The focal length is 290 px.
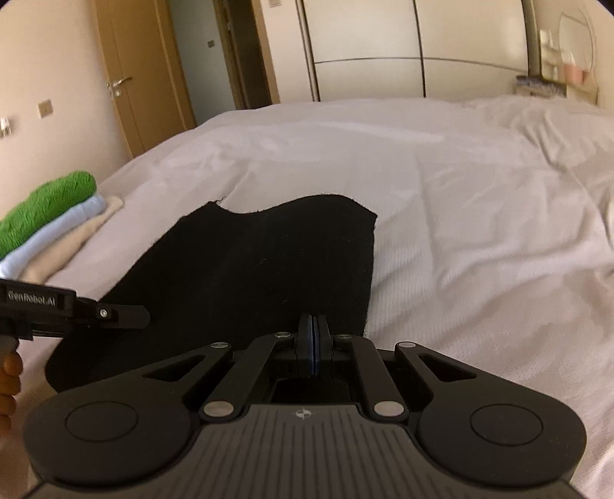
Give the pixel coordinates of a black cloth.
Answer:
[249,265]

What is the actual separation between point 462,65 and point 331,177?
6.037 ft

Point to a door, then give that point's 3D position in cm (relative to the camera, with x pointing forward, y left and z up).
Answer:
(134, 77), at (124.2, 108.6, 116.2)

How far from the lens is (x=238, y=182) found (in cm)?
43.0

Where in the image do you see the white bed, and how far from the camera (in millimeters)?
[461,215], 290 millimeters

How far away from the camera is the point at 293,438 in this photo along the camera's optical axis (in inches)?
1.88

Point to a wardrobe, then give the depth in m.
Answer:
(384, 50), 1.496 m

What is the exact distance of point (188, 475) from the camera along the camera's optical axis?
0.115 ft

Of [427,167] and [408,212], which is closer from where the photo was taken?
[408,212]

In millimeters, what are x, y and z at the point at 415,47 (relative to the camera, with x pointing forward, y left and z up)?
(1412, -703, 1450)

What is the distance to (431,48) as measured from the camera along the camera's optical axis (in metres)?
1.379

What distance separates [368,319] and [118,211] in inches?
19.49

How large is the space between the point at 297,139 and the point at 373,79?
1629 millimetres

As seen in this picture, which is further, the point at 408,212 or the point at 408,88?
the point at 408,88

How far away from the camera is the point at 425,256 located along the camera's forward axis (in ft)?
0.819

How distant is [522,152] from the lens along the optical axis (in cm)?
39.0

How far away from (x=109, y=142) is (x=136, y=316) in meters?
1.721

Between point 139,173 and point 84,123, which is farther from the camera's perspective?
point 84,123

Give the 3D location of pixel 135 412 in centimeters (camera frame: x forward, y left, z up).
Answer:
(4.8, 3.8, -3.2)

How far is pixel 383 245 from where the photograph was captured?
268mm

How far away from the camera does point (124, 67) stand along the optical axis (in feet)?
3.756
